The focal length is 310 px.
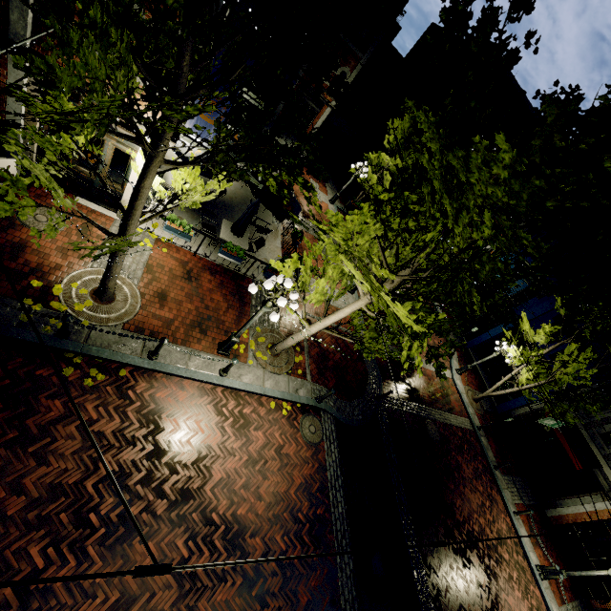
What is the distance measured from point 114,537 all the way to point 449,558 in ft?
36.2

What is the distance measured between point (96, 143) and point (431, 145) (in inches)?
473

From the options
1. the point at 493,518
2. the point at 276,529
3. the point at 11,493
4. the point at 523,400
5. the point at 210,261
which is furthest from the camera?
the point at 523,400

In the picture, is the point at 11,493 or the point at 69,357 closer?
the point at 11,493

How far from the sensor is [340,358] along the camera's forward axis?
515 inches

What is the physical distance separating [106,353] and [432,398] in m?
15.1

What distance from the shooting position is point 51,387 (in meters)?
6.57

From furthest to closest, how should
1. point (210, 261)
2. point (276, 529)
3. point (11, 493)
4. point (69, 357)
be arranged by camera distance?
point (210, 261)
point (276, 529)
point (69, 357)
point (11, 493)

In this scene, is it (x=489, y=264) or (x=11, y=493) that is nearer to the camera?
(x=489, y=264)

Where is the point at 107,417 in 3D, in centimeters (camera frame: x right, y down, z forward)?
(-447, 253, 689)

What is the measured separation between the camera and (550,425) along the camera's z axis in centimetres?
1112

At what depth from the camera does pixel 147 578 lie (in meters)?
5.88

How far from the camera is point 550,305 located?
20.1 meters

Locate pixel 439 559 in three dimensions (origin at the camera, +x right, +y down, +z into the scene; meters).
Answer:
(4.63, 8.78, 10.54)

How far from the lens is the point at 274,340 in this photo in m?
11.2

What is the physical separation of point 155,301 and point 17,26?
21.1 ft

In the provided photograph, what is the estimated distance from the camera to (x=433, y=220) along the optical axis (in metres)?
5.14

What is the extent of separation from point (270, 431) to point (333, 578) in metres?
3.97

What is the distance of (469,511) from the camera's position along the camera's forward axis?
13.0 meters

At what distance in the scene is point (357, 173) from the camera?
20.8m

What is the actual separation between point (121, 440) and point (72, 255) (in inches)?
203

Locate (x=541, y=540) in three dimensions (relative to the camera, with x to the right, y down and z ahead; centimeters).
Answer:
(1160, 1155, 1500)

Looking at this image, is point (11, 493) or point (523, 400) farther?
point (523, 400)
